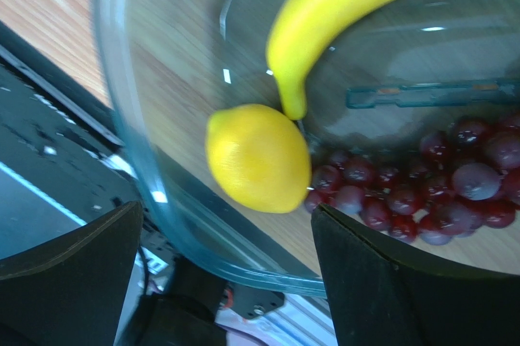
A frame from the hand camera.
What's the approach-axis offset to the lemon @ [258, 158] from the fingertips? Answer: 5.0 centimetres
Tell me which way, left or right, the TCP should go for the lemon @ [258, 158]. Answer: right
